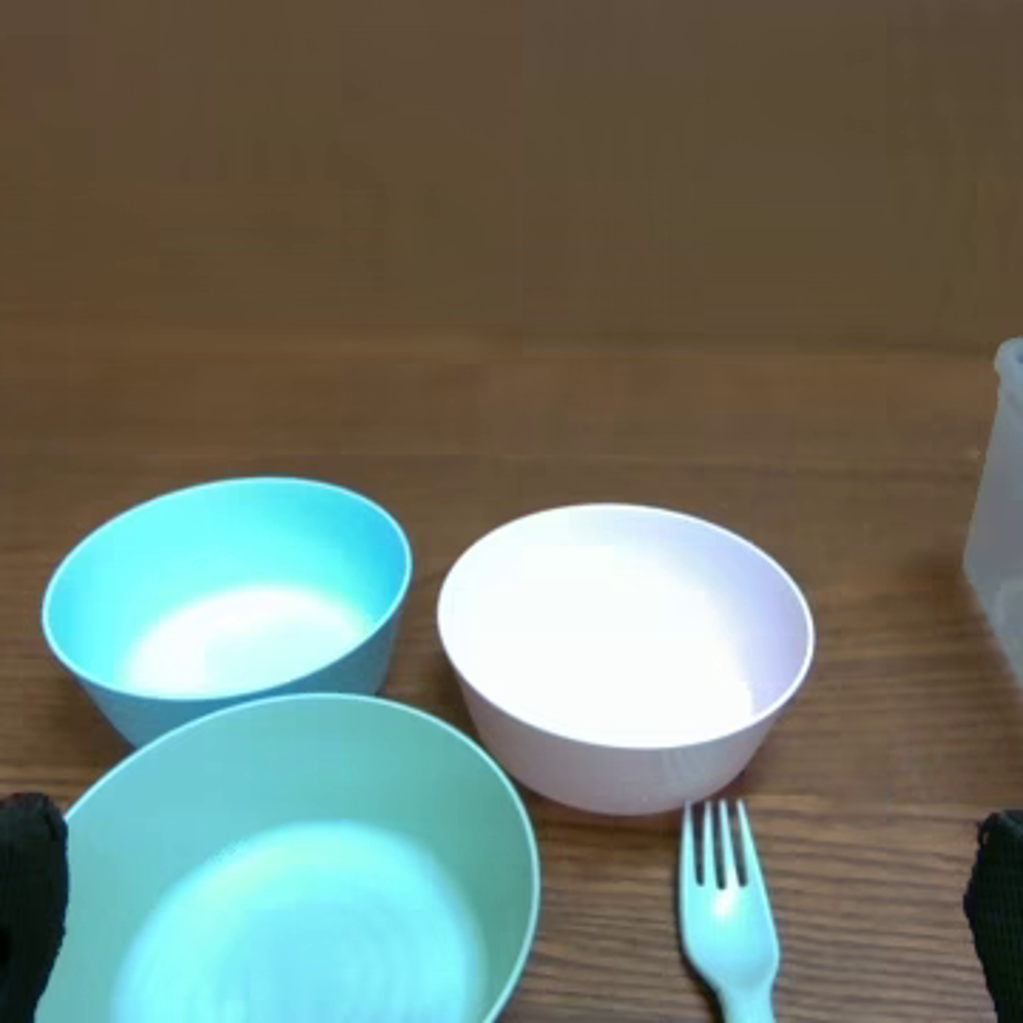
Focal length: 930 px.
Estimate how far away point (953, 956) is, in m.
0.247
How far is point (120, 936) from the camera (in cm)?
23.5
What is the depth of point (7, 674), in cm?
33.5
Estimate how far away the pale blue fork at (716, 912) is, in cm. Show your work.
True span ≈ 2.4 cm
Edge pixels: (680, 912), (771, 912)
Span in pixels = 771 − 680 = 91 px
Distance = focal length × true span / span in pixels = 930 × 2.4 / 91 = 24.5 cm
